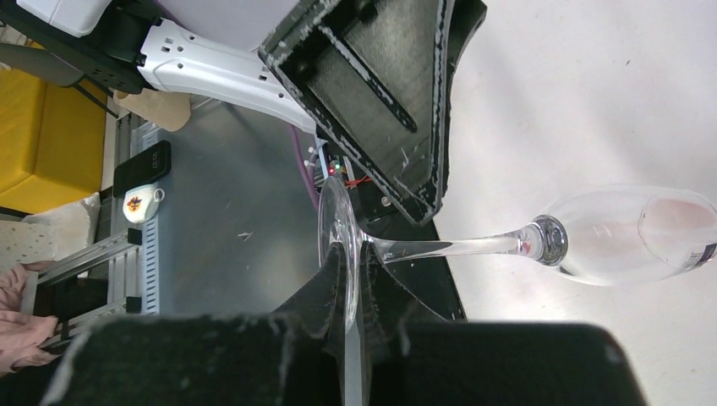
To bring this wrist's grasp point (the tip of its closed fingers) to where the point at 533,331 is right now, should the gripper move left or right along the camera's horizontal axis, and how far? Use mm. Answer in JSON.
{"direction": "right", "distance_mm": 17}

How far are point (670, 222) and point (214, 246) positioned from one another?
56.4 cm

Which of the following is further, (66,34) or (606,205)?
(66,34)

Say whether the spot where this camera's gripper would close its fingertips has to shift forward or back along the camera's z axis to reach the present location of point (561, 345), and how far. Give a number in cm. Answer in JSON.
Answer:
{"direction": "back", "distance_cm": 11.8}

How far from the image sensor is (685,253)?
178 millimetres

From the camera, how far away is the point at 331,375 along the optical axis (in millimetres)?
52

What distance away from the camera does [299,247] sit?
522 millimetres

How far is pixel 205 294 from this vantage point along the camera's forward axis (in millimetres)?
563

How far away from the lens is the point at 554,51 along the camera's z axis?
1.511ft

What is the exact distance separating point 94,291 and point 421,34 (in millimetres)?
766

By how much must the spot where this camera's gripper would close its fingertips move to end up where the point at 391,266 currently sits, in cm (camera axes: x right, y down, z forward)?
(4.2, 5.8, 31.1)

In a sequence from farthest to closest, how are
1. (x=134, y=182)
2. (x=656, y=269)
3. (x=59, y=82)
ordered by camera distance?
(x=59, y=82), (x=134, y=182), (x=656, y=269)

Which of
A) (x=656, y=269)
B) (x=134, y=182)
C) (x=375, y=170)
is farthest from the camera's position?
(x=134, y=182)

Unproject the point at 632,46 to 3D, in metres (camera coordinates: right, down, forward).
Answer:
(0.322, -0.189, 0.426)

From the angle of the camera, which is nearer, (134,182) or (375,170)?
(375,170)

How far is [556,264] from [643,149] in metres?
0.299

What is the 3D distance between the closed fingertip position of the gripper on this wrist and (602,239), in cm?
13.0

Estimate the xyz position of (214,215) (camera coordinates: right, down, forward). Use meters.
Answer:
(-0.241, 0.015, 0.605)

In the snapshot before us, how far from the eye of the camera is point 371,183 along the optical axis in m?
0.502

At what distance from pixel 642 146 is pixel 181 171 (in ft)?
2.276

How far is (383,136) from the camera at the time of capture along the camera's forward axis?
0.449 feet

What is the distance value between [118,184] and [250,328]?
82.2 centimetres

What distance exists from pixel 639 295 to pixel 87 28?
582mm

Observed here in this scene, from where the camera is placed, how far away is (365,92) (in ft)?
0.446

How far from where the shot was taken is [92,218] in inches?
79.55

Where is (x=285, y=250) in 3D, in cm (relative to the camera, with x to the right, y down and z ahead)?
(-10.7, 6.5, 53.0)

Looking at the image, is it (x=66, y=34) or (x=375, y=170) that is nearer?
(x=375, y=170)
